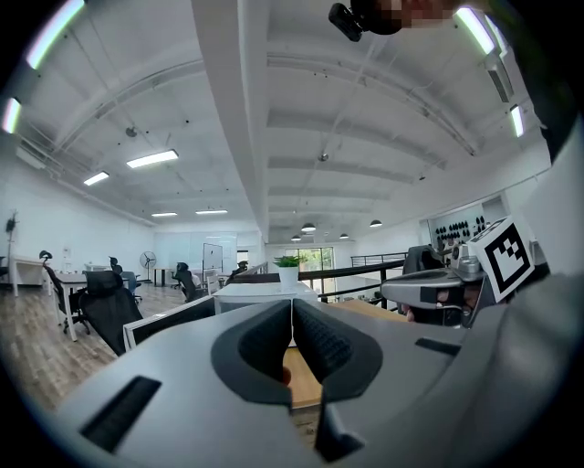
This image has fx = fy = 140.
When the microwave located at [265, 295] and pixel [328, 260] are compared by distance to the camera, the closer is the microwave located at [265, 295].
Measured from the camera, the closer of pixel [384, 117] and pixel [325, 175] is pixel [384, 117].
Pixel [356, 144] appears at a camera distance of 3.2 m.
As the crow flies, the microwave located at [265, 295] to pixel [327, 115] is 3.3 m.
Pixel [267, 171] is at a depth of 4.2 m.
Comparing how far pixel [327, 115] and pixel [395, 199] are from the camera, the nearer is pixel [327, 115].
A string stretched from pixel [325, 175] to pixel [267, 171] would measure 2.0 m.
